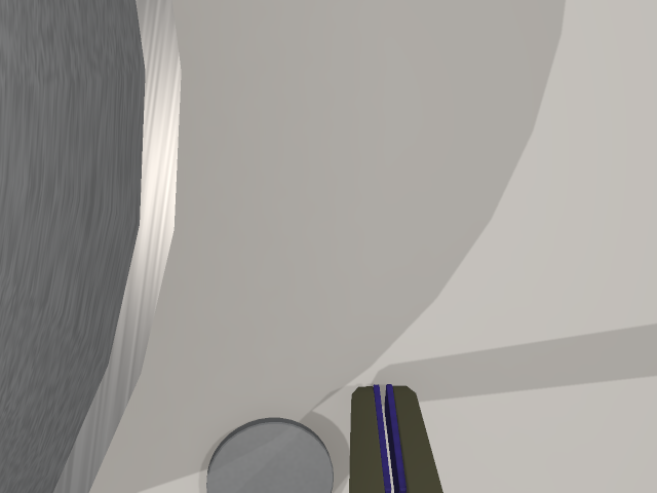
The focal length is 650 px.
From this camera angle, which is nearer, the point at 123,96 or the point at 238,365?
the point at 123,96

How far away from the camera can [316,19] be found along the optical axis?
0.089 metres

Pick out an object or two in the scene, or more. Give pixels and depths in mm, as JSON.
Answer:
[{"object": "coin", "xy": [271, 460], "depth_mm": 96}]

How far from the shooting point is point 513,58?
0.094 metres

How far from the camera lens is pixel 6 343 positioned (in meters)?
0.073

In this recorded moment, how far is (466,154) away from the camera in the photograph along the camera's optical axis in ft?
0.313

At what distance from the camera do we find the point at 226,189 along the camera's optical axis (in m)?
0.091

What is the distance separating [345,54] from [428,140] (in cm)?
1.7

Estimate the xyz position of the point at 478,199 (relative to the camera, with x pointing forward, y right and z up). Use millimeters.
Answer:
(97, 22, 7)

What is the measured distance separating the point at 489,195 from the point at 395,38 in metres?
0.027

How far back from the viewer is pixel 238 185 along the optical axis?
0.298 feet

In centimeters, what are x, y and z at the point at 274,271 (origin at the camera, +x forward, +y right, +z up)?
(9.4, -0.8, -0.4)

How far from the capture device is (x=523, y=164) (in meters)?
0.097

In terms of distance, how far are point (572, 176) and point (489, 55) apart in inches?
0.88

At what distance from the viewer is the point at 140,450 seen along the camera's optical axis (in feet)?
0.310
